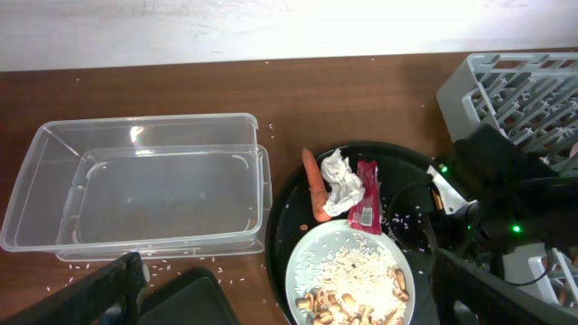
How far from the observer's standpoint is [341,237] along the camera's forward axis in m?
0.464

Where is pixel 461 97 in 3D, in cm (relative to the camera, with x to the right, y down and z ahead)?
(32.0, -12.5, 54.5)

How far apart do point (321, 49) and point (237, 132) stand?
29.4 centimetres

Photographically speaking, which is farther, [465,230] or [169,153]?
[169,153]

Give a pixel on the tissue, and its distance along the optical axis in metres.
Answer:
(340, 181), 0.490 metres

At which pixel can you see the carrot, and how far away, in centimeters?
(314, 181), 47.9 centimeters

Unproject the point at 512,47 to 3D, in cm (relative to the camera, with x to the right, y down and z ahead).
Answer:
(53.4, -28.0, 69.7)

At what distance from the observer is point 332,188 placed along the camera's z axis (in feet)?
1.585

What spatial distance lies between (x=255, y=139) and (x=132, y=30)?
340 mm

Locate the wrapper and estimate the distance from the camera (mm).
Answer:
[367,195], 480 mm

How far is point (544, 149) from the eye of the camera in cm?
55.4

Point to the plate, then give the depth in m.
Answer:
(351,280), 0.433 m

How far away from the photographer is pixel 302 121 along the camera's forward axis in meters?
0.578

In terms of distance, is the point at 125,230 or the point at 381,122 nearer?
the point at 125,230

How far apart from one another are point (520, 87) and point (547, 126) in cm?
9.4

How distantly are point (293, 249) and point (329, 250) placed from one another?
5.7 centimetres

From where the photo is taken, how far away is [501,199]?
27.4 cm

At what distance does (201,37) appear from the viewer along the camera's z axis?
0.580 metres

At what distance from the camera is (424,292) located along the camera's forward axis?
438 millimetres

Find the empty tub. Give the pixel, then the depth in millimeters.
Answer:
(144, 181), 500 millimeters

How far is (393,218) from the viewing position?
19.15 inches
